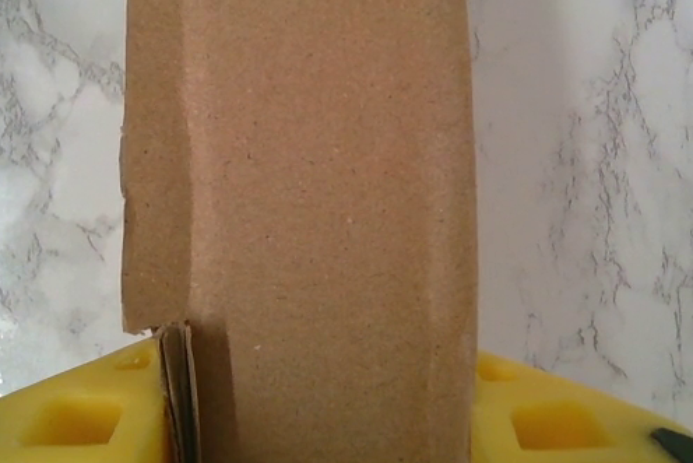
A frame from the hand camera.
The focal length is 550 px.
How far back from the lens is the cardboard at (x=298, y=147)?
I'd estimate 7.6 cm.

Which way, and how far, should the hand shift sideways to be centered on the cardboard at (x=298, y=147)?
0.3 cm to the left, more or less.

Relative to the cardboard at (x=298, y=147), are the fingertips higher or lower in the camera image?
In the camera image, the fingertips appear lower than the cardboard at (x=298, y=147).

